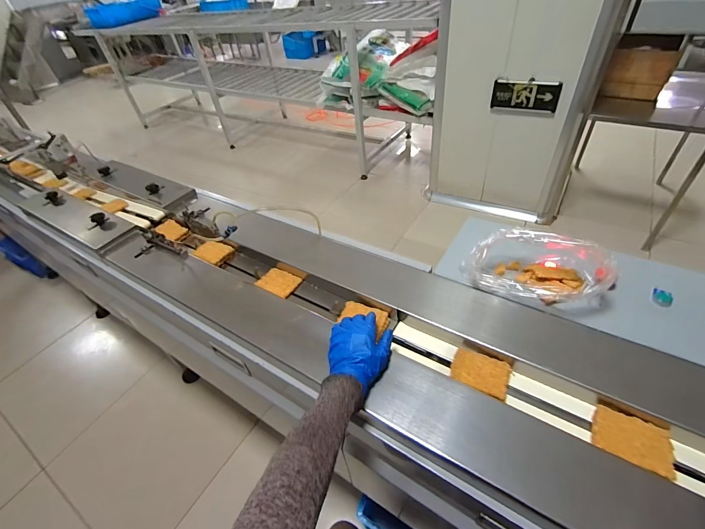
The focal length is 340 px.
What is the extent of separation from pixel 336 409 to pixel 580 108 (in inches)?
73.24

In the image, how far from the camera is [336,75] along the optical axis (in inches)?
88.48

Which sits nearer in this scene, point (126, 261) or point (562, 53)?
point (126, 261)

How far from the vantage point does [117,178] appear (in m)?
1.209

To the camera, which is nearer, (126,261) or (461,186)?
(126,261)

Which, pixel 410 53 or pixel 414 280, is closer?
pixel 414 280

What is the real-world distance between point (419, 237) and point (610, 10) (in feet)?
4.095

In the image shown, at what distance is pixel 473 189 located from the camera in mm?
2207

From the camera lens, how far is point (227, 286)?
85.1 centimetres

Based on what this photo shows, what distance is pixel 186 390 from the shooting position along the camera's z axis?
56.81 inches

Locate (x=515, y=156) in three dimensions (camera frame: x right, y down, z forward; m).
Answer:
(0.927, -0.618, 1.949)

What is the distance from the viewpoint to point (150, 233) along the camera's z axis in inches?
35.47

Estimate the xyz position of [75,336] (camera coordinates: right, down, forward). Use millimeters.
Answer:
(-1401, 365, 1730)

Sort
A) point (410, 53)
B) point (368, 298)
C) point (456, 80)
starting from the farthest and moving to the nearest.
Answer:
point (410, 53)
point (456, 80)
point (368, 298)

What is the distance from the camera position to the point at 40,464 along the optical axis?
1301 millimetres

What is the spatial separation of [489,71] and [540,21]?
28.2cm

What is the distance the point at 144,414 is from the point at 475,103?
2.181m

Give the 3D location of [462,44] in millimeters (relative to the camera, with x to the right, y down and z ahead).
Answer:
(554, -1110, 1726)

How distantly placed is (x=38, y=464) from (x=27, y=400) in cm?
37.6

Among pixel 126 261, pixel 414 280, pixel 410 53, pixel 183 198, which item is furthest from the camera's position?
pixel 410 53

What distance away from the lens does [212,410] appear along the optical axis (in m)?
1.357

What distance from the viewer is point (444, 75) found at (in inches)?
73.38

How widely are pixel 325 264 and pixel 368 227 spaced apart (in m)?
1.198
